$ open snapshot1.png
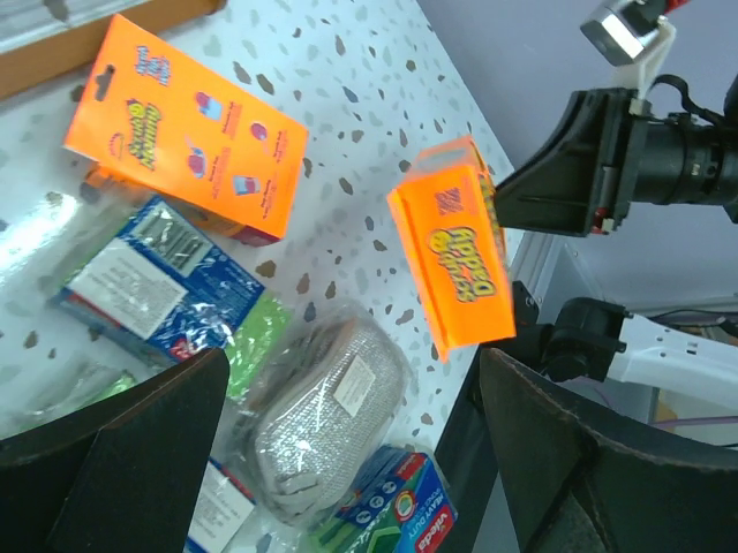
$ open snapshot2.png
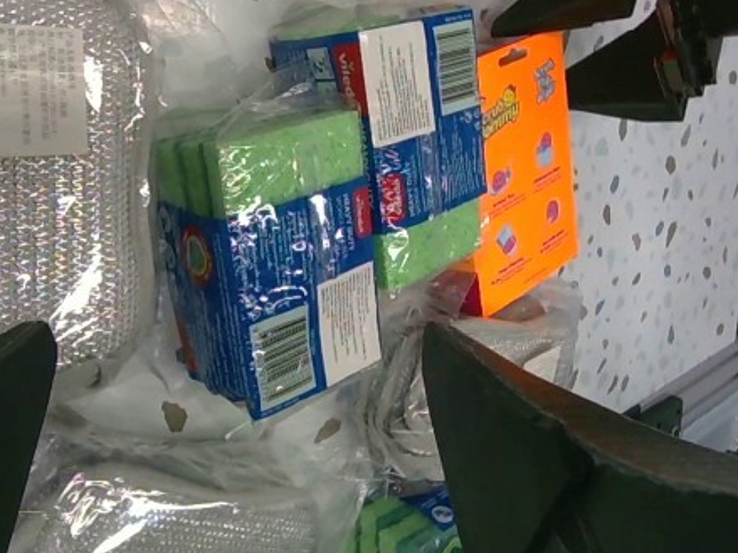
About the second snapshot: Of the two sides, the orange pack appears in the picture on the right.
